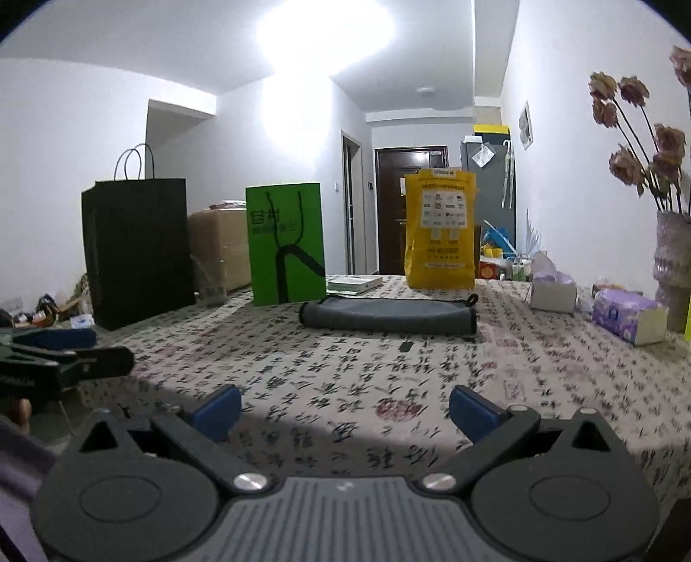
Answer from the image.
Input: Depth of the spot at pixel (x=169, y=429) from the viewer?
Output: 2.8 inches from the camera.
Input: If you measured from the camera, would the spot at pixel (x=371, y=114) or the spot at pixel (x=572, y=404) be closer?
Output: The spot at pixel (x=572, y=404) is nearer.
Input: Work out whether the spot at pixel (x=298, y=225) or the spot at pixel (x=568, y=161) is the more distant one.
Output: That would be the spot at pixel (x=568, y=161).
